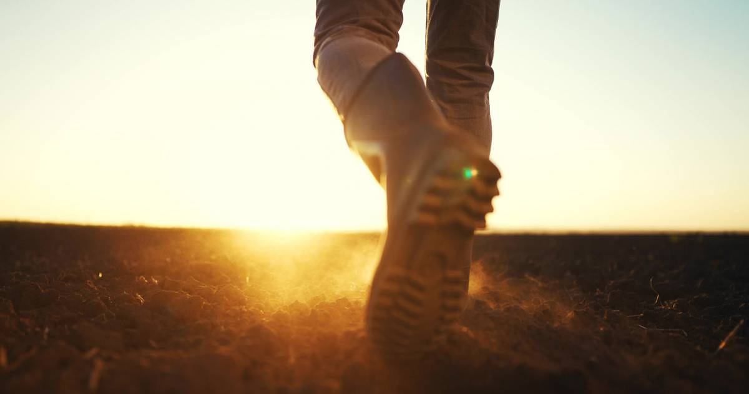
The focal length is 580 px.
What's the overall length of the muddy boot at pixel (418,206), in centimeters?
38.4 cm.
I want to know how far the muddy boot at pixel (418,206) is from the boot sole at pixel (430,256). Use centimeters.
7.2 cm.
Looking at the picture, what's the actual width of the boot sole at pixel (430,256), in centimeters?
11.1 cm.
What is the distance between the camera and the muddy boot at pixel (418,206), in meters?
0.718 m.
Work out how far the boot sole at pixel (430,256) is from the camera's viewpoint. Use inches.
29.4 in.
